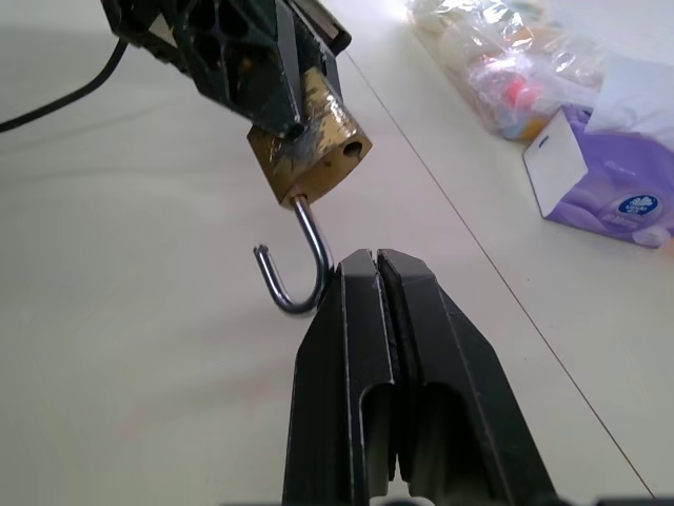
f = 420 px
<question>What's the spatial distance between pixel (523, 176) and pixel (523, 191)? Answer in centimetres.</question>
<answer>Measured point to point, pixel (523, 176) and pixel (523, 191) are 2.1 cm apart.</answer>
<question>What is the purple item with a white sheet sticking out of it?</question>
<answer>It is a pack of tissues.</answer>
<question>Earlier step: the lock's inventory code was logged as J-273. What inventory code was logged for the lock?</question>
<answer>The logged inventory code was J-273.</answer>
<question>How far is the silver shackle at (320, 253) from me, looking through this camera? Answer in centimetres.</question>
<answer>Along the camera's viewing axis, the silver shackle at (320, 253) is 8.9 cm out.</answer>
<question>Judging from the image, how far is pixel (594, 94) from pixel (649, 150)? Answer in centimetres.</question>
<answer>Going straight from pixel (594, 94) to pixel (649, 150) covers 6.2 cm.</answer>
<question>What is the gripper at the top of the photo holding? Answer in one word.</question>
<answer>Padlock</answer>
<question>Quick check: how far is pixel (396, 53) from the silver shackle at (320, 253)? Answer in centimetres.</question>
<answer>Taking depth into account, pixel (396, 53) and the silver shackle at (320, 253) are 43.9 cm apart.</answer>
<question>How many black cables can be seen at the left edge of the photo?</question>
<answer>There is one black cable.</answer>
